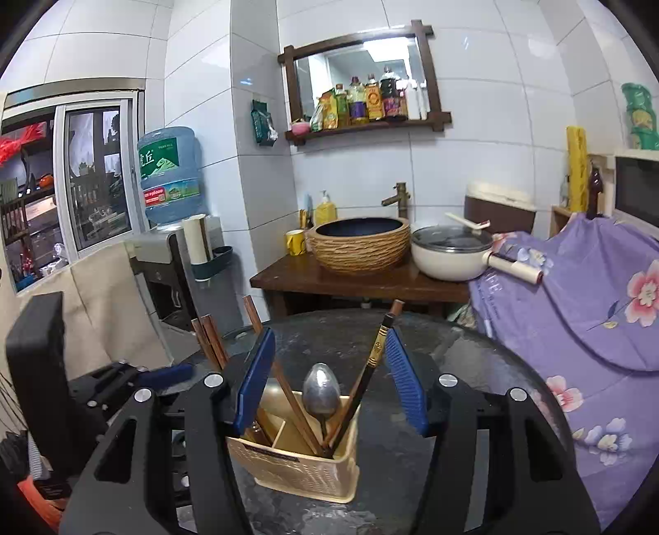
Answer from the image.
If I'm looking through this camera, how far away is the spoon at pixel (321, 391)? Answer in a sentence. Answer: Along the camera's viewing axis, the spoon at pixel (321, 391) is 213 millimetres out.
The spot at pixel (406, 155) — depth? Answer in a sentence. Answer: From where the picture was taken, the spot at pixel (406, 155) is about 1013 millimetres away.
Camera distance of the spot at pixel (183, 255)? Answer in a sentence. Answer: Along the camera's viewing axis, the spot at pixel (183, 255) is 830 millimetres out.
